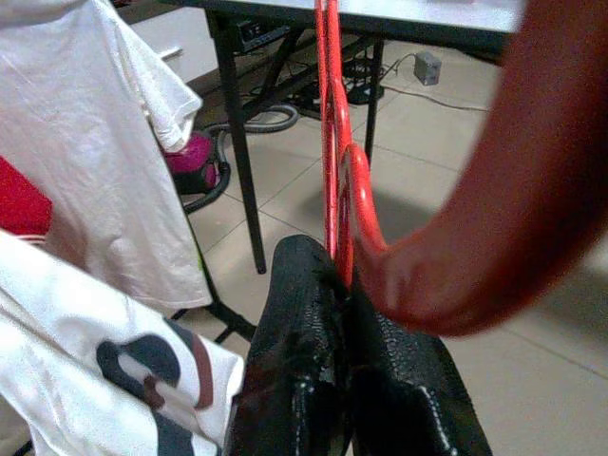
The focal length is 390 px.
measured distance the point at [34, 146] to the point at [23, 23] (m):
0.160
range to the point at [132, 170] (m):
0.548
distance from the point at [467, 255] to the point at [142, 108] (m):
0.514
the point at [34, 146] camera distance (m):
0.514
